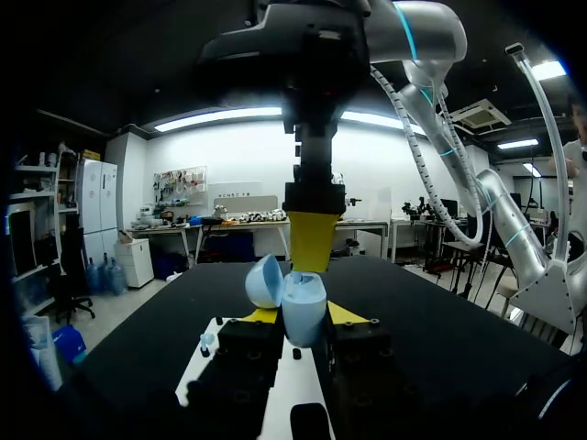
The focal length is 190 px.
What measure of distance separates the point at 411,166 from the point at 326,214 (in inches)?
154.83

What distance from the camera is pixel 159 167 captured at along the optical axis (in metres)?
2.661

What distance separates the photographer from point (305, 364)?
0.630 feet

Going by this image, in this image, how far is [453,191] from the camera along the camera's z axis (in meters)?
3.381

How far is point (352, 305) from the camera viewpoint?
1.167ft

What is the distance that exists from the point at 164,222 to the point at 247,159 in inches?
66.89

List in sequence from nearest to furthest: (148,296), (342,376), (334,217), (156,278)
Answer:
(342,376), (334,217), (148,296), (156,278)

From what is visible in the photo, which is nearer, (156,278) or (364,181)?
(156,278)

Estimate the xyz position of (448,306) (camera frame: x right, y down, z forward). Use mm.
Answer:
(283, 152, 291)

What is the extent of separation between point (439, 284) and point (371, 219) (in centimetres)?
146.1

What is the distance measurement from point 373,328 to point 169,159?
3873mm

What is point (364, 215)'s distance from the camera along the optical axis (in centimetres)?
312.0

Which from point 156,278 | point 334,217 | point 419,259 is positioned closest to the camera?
point 334,217

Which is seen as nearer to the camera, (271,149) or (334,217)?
(334,217)

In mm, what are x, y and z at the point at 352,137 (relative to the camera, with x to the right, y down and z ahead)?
(800, -1634, 3065)

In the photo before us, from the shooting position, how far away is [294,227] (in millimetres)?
89

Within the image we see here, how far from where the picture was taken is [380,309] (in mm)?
332

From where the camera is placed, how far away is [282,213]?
9.084 ft

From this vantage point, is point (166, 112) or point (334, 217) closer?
point (334, 217)

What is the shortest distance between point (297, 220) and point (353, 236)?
3.258 m

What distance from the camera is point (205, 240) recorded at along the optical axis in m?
2.499

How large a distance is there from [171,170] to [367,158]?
11.421 feet

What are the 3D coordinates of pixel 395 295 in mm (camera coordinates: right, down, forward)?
(197, 144, 381)
